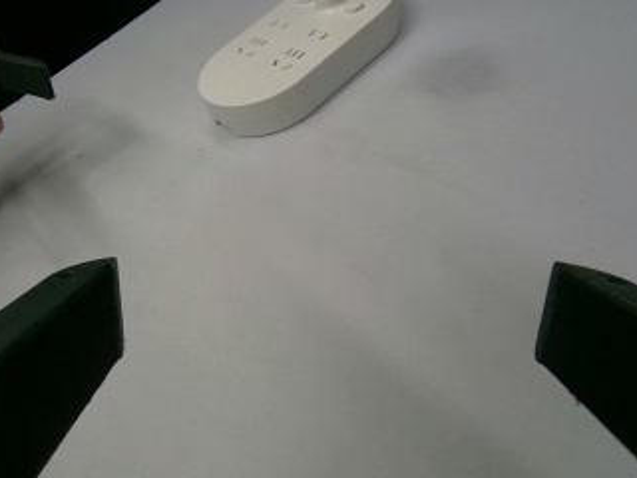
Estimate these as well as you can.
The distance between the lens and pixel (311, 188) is 27 cm.
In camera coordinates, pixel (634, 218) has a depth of 21 cm.
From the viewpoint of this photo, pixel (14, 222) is 34 cm away.
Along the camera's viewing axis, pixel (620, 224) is 21 cm out.
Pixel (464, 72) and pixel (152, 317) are 25 cm apart.
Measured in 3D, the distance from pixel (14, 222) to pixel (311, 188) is 26 cm.
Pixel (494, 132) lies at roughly 26 cm from the camera.
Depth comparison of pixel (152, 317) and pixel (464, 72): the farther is pixel (464, 72).
